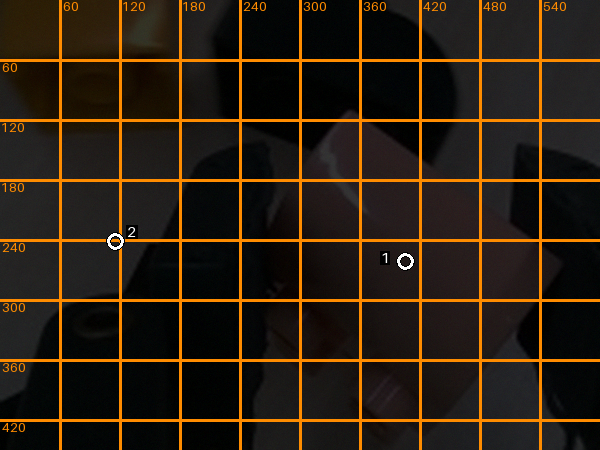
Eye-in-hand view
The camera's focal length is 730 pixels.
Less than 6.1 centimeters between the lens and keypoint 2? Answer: no
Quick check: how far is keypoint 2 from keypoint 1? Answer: Roughly 8.0 centimeters.
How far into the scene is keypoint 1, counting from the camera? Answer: About 9.0 centimeters.
